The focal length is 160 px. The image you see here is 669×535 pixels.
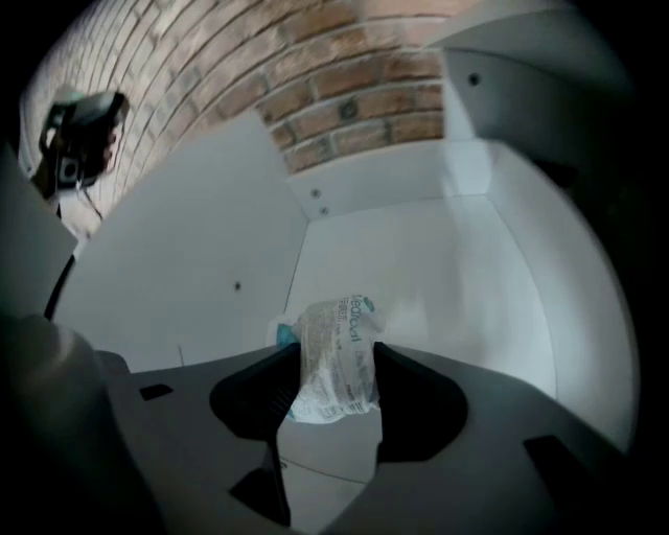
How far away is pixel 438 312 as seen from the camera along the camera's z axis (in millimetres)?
134

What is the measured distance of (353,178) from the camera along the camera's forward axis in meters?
0.193

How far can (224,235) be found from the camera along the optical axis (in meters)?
0.129

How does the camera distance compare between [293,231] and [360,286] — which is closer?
[360,286]

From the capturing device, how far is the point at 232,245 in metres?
0.138

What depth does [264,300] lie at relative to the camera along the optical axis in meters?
0.172

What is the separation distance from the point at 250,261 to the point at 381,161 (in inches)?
7.59

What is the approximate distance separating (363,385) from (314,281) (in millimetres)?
143

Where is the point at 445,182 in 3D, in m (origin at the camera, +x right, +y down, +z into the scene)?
(0.146, -0.112, 0.172)

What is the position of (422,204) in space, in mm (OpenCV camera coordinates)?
(123, -88, 199)

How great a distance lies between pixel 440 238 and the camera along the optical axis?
0.166 metres

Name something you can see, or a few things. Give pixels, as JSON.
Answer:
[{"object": "crumpled clear wrapper", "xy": [332, 324]}]

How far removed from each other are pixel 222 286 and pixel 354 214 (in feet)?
0.644

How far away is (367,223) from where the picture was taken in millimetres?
217

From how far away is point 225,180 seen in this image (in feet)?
0.413

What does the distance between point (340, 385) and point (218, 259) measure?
139 mm

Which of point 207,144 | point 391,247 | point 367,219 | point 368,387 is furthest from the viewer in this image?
point 367,219

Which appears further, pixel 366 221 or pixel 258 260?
pixel 366 221
